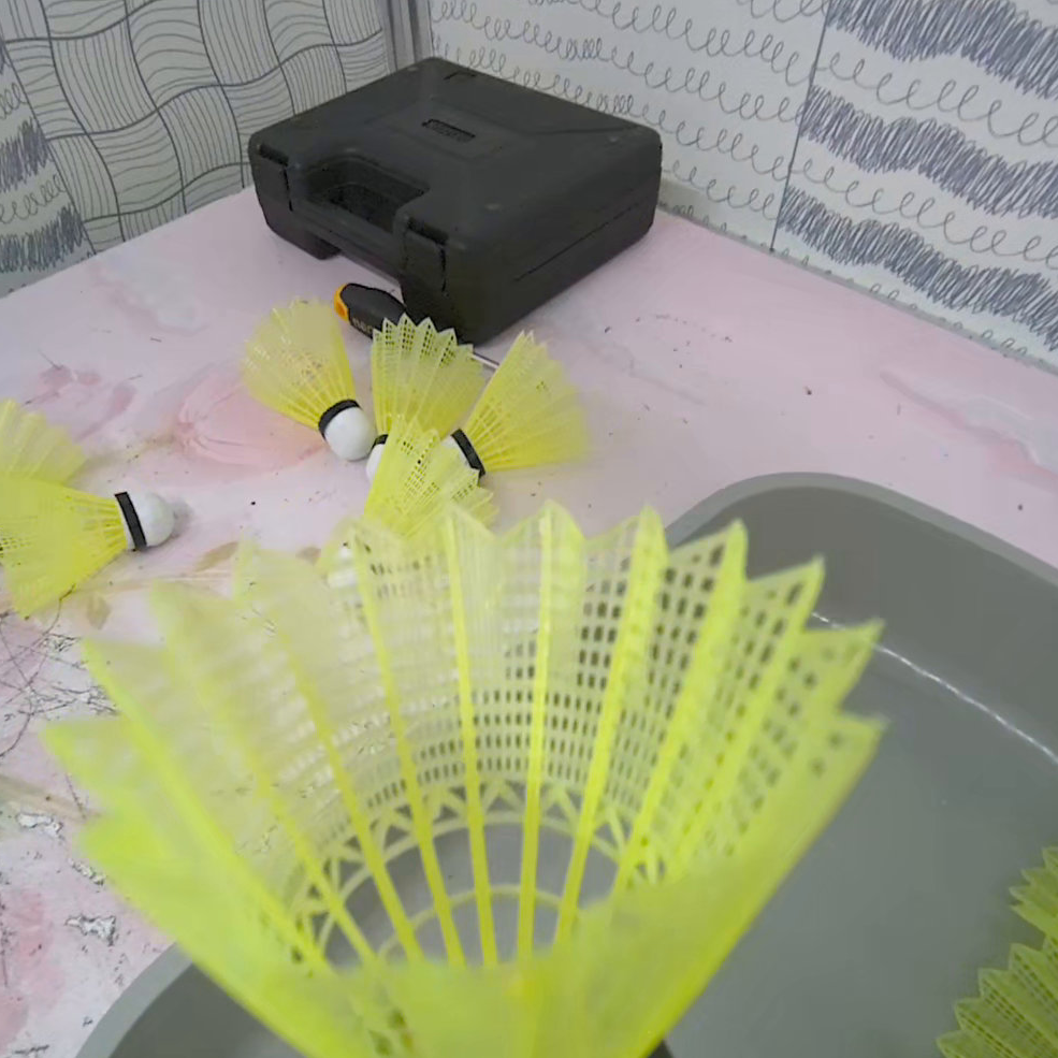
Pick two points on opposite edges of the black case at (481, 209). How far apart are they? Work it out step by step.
True size ≈ 25.7 cm
Edges: (255, 135), (614, 253)
Size in pixels = sqrt((614 - 255)^2 + (253 - 135)^2) = 378 px
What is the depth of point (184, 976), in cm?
18.9
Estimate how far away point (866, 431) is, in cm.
39.1
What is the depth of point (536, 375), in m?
0.35
